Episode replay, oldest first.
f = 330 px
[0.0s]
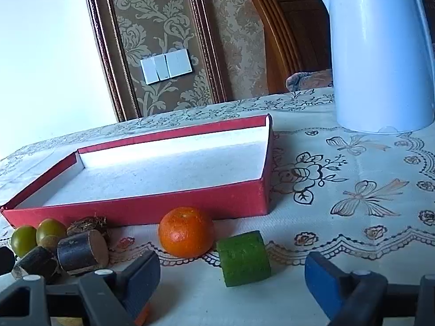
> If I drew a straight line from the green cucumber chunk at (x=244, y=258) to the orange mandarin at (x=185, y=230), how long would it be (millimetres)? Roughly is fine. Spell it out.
fifty-eight millimetres
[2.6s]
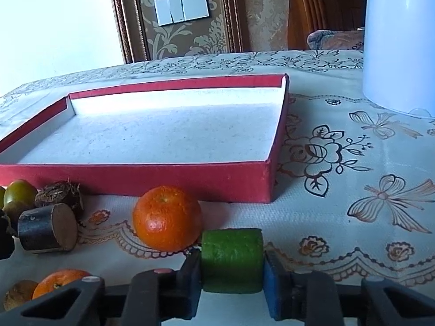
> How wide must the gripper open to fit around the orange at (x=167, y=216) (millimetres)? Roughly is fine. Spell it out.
forty-three millimetres
